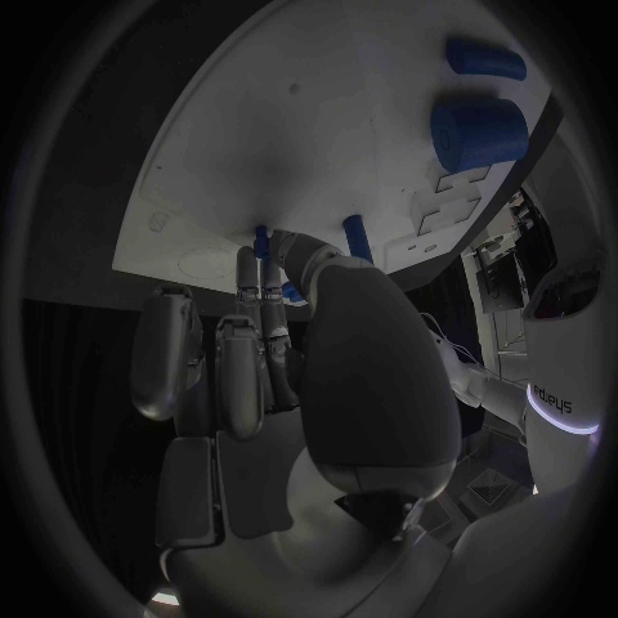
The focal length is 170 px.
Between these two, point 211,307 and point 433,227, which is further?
point 211,307

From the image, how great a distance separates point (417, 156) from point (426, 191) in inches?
1.66

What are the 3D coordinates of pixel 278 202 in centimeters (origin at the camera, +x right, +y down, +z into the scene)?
(-1.6, -5.1, 9.6)

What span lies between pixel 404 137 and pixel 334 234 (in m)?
0.09

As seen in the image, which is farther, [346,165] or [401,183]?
[401,183]

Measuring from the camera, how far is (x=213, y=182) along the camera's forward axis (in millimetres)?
70

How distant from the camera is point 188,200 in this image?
73 millimetres

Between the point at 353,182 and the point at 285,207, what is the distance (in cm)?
4.4

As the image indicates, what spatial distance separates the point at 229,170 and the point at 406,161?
111mm

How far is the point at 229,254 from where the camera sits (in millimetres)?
153

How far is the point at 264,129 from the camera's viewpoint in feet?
0.18

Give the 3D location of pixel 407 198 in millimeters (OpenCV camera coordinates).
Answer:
(94, -80, 130)

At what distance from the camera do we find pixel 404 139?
0.07m

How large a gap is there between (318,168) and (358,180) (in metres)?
0.03

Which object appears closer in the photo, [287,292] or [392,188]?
[392,188]

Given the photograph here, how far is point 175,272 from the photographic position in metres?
0.15

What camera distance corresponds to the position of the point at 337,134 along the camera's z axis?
0.06 meters

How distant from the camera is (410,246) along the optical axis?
0.21m

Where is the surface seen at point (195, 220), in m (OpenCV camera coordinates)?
(-0.067, -0.043, 0.087)

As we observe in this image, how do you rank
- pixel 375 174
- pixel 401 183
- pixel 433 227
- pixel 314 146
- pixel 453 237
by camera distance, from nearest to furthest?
pixel 314 146 → pixel 375 174 → pixel 401 183 → pixel 433 227 → pixel 453 237

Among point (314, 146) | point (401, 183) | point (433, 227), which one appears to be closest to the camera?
point (314, 146)

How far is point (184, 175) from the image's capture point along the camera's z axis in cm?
6.1

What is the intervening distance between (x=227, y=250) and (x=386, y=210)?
0.497 ft
